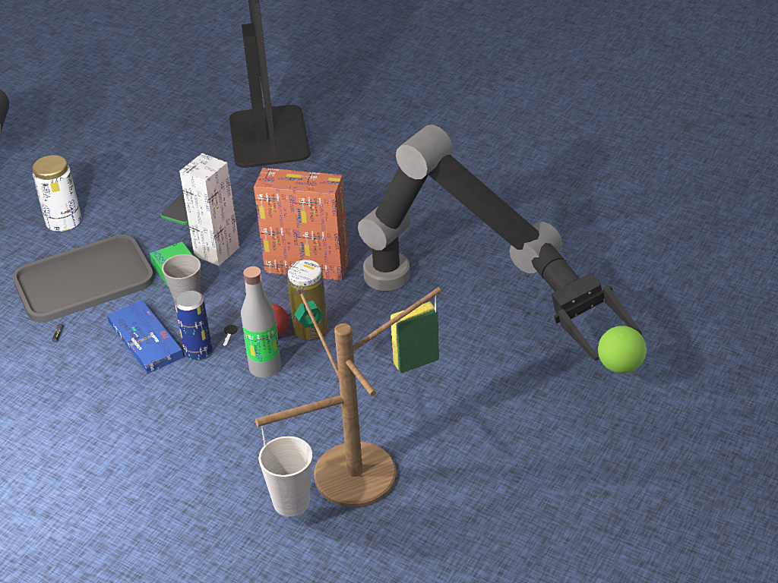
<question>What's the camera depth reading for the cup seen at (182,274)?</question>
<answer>264 centimeters</answer>
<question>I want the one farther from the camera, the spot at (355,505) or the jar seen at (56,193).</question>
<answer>The jar seen at (56,193)</answer>
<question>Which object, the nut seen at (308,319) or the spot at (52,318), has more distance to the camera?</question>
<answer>The spot at (52,318)</answer>
